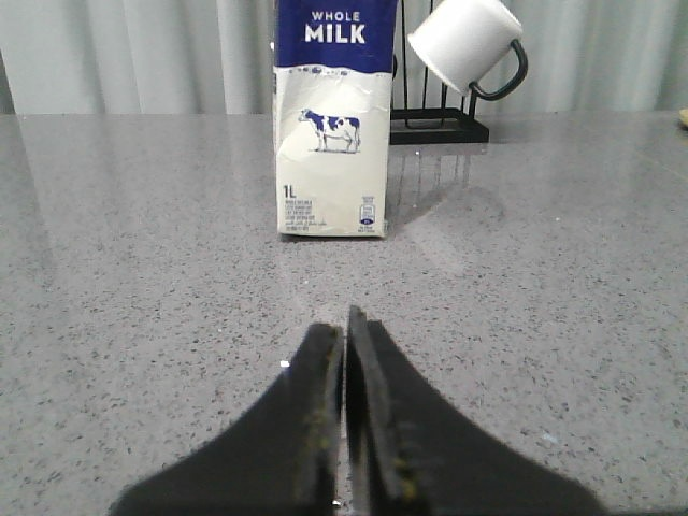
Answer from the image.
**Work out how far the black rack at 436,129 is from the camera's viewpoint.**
64.1 centimetres

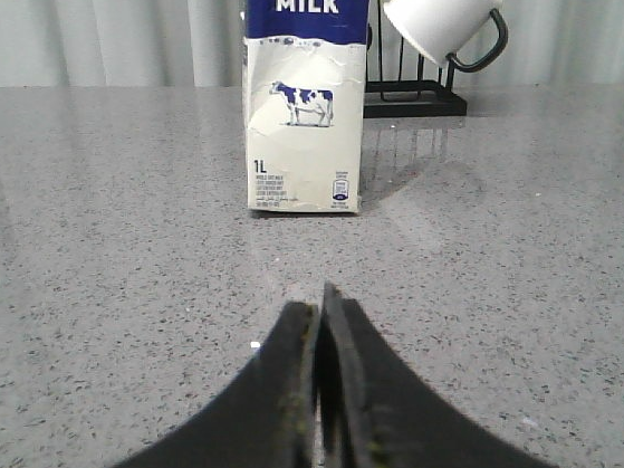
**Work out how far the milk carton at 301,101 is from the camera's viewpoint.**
32.9 centimetres

